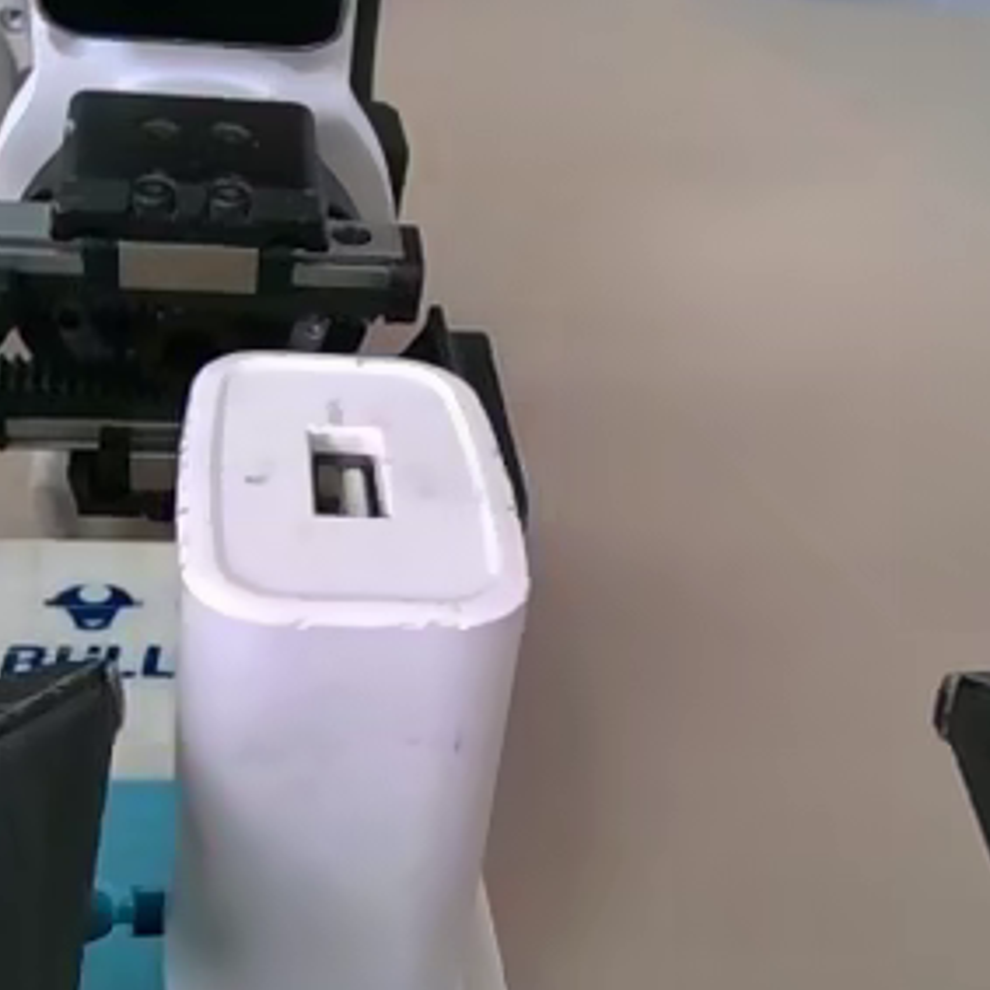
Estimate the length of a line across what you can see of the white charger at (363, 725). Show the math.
True span ≈ 2.2 cm
Opposite edges: (181, 721), (503, 729)
Span in pixels = √((503 - 181)² + (729 - 721)²) = 322 px
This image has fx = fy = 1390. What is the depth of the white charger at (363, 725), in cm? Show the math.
Depth = focal length · true span / span in pixels = 1390 · 2.2 / 322 = 9.5 cm
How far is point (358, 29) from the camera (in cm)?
20.7
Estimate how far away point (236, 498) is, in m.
0.096
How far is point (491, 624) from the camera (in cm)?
8.9
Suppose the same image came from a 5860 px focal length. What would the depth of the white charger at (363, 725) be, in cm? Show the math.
Depth = focal length · true span / span in pixels = 5860 · 2.2 / 322 = 40.0 cm
